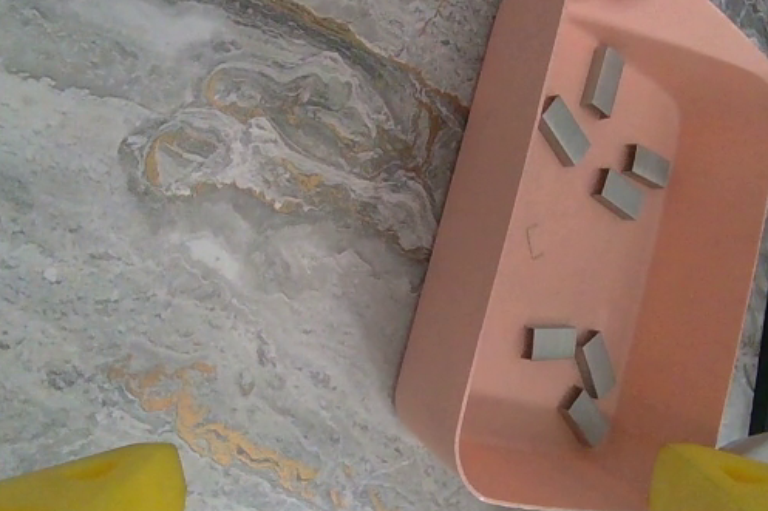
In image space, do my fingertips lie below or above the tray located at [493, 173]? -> The fingertips appear below the tray located at [493, 173] in the picture.
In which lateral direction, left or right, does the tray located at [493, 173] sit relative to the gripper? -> Easy: right.
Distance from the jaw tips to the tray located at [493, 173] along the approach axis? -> Something like 108 mm.
